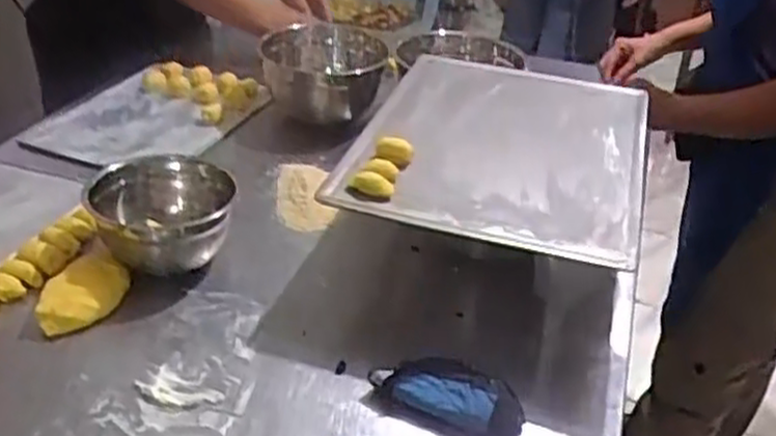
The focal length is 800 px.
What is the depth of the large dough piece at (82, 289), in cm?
86.1
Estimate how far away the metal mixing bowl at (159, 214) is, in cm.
95.3
